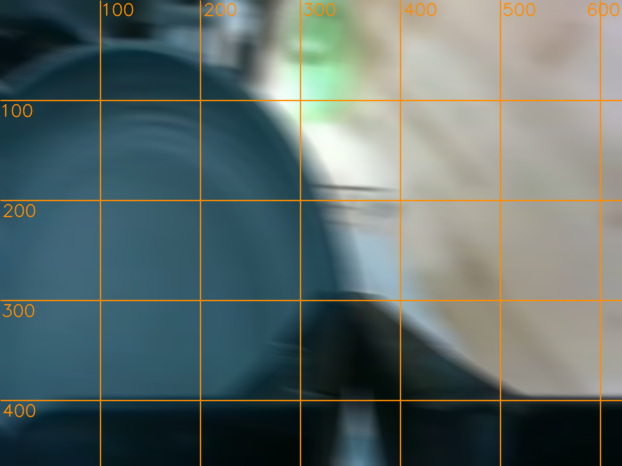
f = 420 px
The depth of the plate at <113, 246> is 15.0 cm.
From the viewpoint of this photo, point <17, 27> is 24.4 cm away.
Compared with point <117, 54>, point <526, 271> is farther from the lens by 17.5 cm.
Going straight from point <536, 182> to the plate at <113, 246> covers 27.3 cm.
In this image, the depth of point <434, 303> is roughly 39.6 cm.
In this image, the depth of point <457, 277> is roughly 36.7 cm.
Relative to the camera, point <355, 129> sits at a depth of 46.4 cm.
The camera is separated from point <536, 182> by 29.3 cm.
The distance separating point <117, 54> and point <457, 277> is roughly 31.6 cm.
